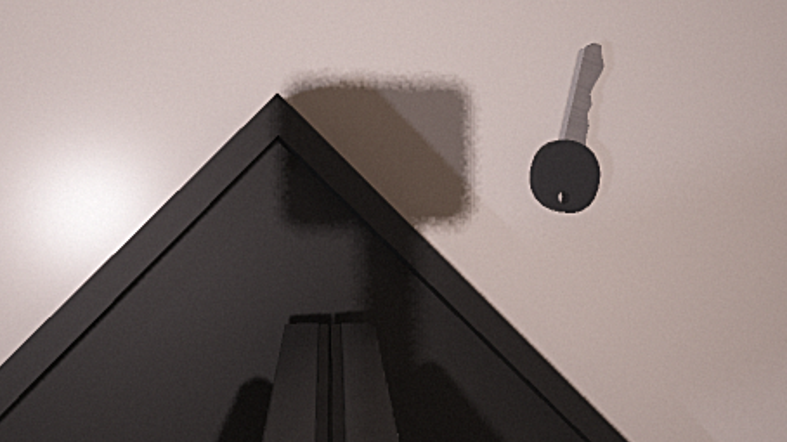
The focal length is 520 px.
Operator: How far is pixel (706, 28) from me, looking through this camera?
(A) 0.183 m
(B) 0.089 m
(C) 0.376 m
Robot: A
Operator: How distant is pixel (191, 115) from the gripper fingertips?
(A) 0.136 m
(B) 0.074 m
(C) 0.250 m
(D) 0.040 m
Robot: B
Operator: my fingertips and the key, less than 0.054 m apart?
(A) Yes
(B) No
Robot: B
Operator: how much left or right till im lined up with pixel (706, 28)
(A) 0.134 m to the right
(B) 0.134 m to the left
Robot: A
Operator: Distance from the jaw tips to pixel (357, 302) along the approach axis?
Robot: 0.012 m
